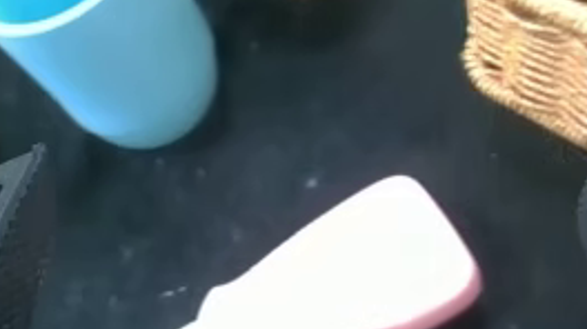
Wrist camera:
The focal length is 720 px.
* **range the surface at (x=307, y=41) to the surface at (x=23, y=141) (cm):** 15.0
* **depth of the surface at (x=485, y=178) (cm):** 28.1
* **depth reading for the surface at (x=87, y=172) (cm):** 33.6
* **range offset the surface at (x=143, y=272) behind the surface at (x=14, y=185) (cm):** 19.1
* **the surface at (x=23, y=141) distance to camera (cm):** 35.8
